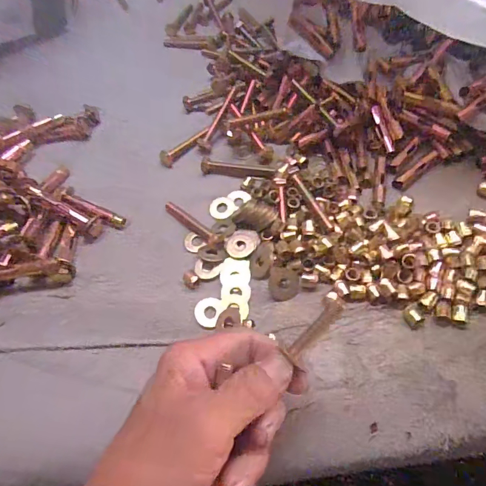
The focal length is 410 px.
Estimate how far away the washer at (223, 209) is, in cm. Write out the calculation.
Endpoints: (208, 208), (238, 208)
Physical size ≈ 2.3 cm
Size in pixels = 238 - 208 = 30 px
Distance from the camera = focal length · physical size / size in pixels = 410 · 2.3 / 30 = 31.4 cm
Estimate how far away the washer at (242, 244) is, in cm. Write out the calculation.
Endpoints: (225, 242), (260, 242)
Physical size ≈ 2.6 cm
Size in pixels = 260 - 225 = 35 px
Distance from the camera = focal length · physical size / size in pixels = 410 · 2.6 / 35 = 30.5 cm
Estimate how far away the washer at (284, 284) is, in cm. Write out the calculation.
Endpoints: (282, 267), (282, 301)
Physical size ≈ 2.3 cm
Size in pixels = 301 - 267 = 34 px
Distance from the camera = focal length · physical size / size in pixels = 410 · 2.3 / 34 = 27.7 cm
